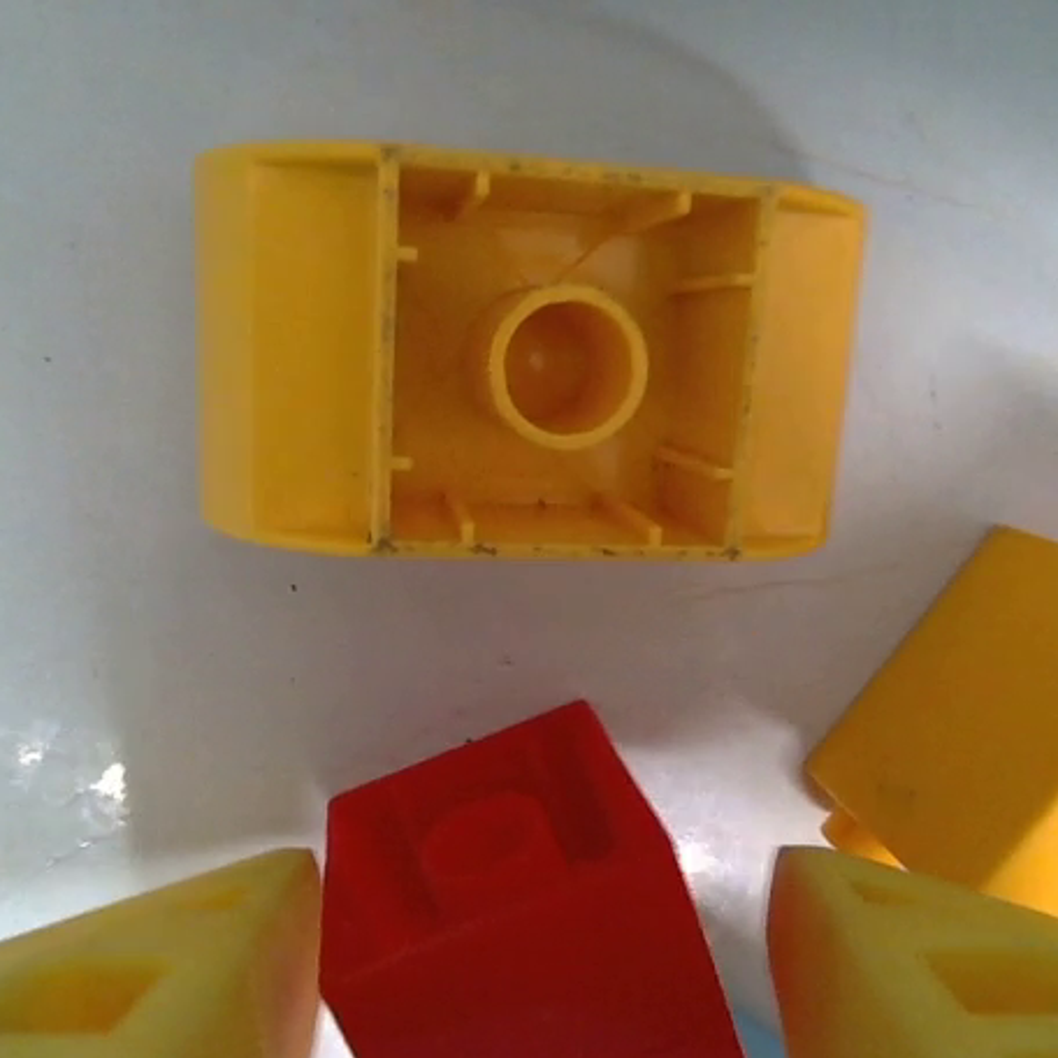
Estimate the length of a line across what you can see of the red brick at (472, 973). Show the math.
Actual size ≈ 3.1 cm
Edges: (338, 1020), (691, 899)
Apparent size = √((691 - 338)² + (1020 - 899)²) = 373 px
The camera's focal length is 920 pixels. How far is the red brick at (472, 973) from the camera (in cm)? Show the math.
Depth = focal length · actual size / apparent size = 920 · 3.1 / 373 = 7.6 cm
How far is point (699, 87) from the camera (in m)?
0.092
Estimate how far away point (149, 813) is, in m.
0.100
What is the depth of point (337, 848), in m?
0.088
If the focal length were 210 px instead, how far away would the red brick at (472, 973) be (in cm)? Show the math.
Depth = focal length · actual size / apparent size = 210 · 3.1 / 373 = 1.7 cm
